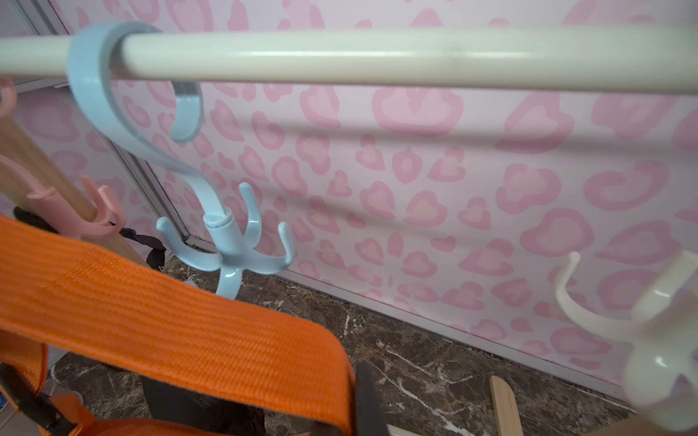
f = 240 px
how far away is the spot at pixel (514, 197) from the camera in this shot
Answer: The spot at pixel (514, 197) sits 29.9 centimetres from the camera.
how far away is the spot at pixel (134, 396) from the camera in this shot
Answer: The spot at pixel (134, 396) sits 40.9 centimetres from the camera.
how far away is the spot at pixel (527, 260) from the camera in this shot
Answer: The spot at pixel (527, 260) sits 34.2 centimetres from the camera.
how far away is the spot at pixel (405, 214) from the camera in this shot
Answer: The spot at pixel (405, 214) sits 37.6 centimetres from the camera.
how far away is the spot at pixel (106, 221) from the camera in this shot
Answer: The spot at pixel (106, 221) sits 18.7 centimetres from the camera.
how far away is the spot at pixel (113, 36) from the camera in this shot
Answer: The spot at pixel (113, 36) sits 7.7 centimetres from the camera.
